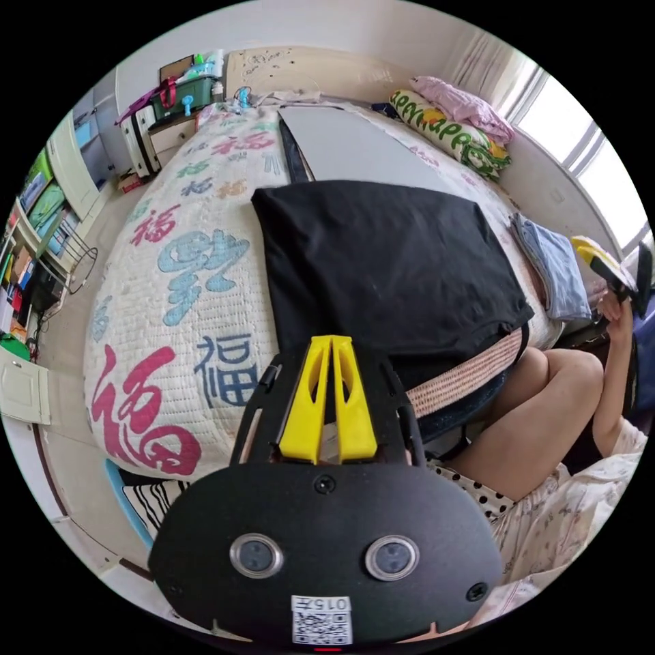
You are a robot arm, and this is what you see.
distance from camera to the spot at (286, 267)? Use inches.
11in.
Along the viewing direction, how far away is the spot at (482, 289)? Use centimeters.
34cm.
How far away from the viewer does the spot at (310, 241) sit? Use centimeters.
29cm.
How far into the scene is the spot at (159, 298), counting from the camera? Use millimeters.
242mm.
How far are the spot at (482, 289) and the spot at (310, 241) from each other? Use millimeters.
384mm.
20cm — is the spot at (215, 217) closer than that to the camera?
Nope.
